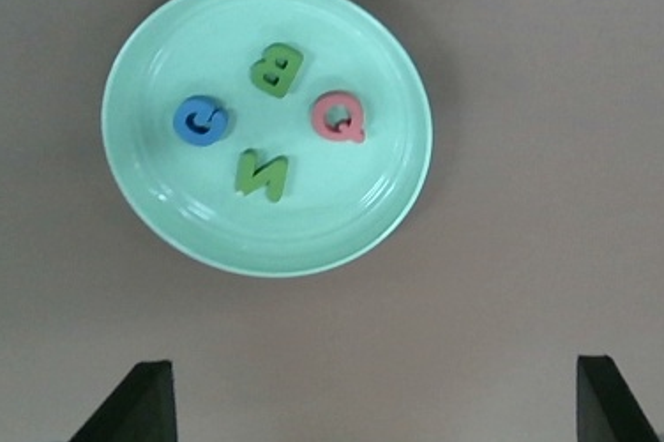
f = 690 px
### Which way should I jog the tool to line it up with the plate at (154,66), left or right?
left

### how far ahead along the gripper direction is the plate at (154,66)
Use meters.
about 0.260 m

